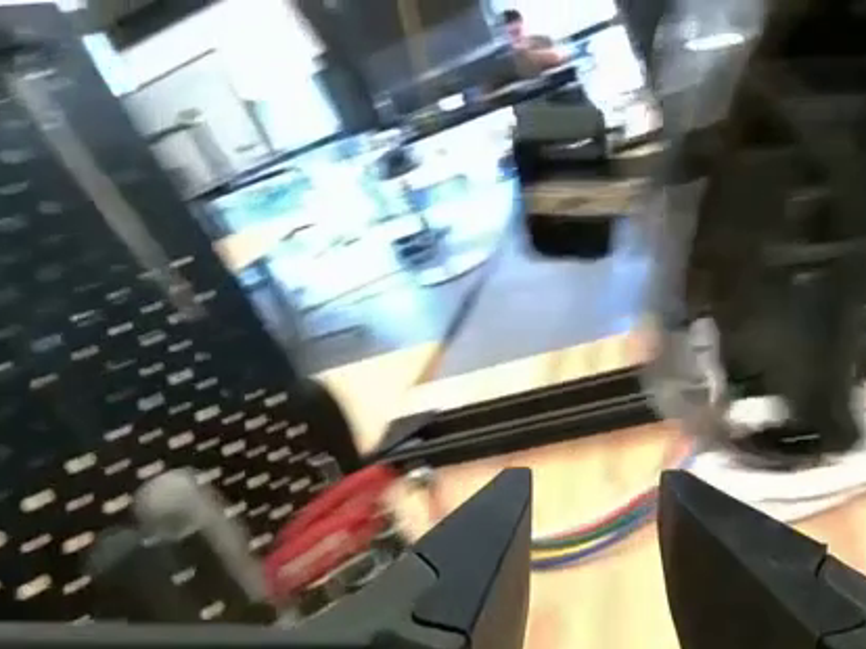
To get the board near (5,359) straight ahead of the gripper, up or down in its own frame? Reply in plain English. In gripper coordinates, pointing straight at the board near (5,359) requires the gripper to move down.
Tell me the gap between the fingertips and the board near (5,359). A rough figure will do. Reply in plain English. The board near (5,359) is located 301 millimeters from the end effector's fingertips.
